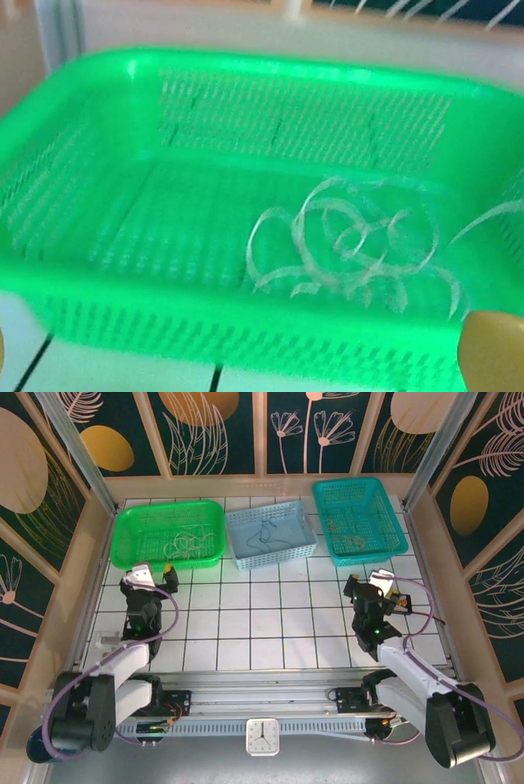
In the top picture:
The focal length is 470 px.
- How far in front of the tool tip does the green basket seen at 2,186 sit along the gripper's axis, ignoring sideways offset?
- 0.156 m
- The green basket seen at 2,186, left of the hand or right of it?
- Left
